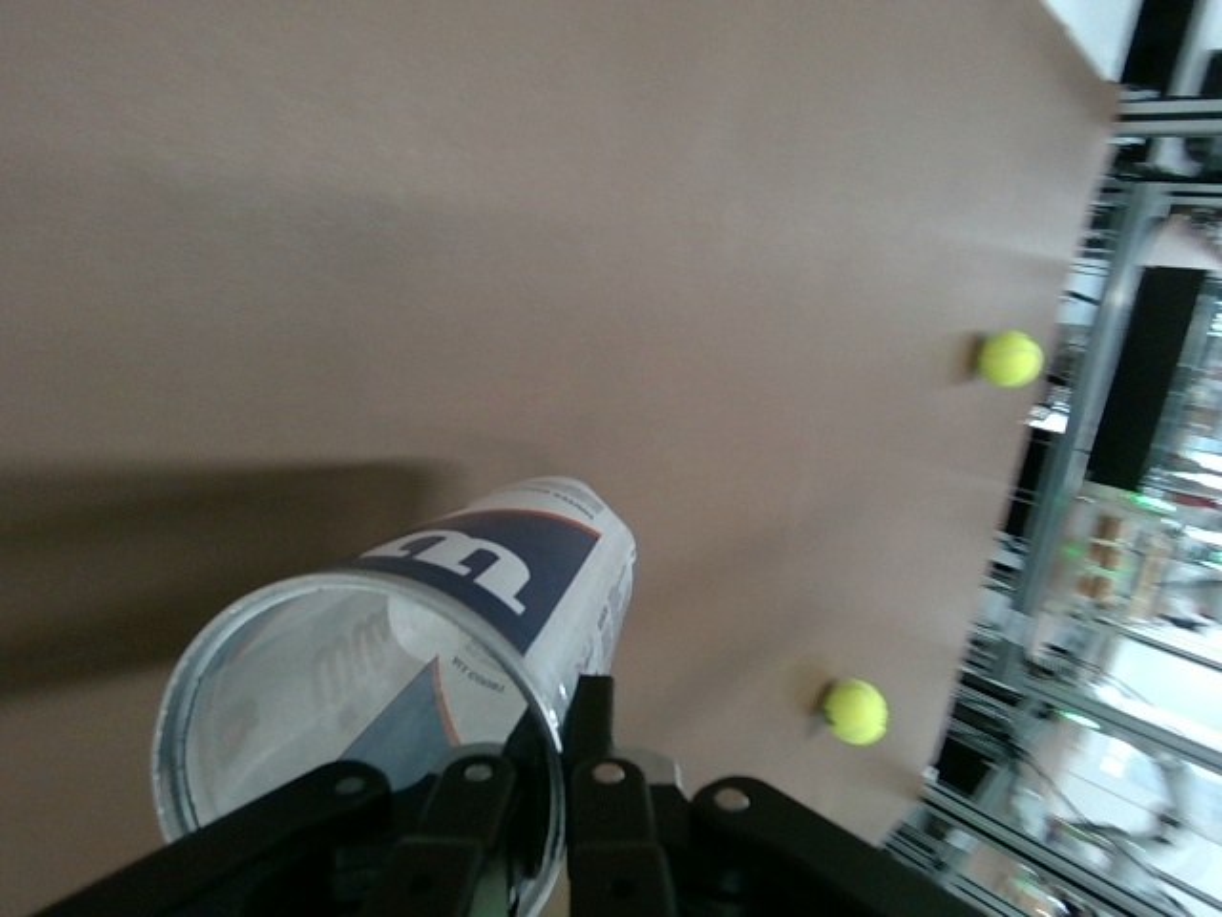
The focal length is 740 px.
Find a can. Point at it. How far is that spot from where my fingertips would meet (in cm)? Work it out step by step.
Where the fingertips would meet: at (570, 746), depth ≈ 16.4 cm
Can: at (405, 654), depth ≈ 20.5 cm
Forward = object depth − fingertip depth = 20.5 − 16.4 = 4.1 cm
Right of the fingertips ≈ -4.8 cm
Down from the fingertips ≈ -1.0 cm
Straight-line distance = √(forward² + right² + down²) = √(4.1² + (-4.8)² + (-1.0)²) = 6.4 cm
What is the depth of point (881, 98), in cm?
55.3
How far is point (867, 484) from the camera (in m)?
0.748
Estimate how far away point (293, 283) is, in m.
0.271
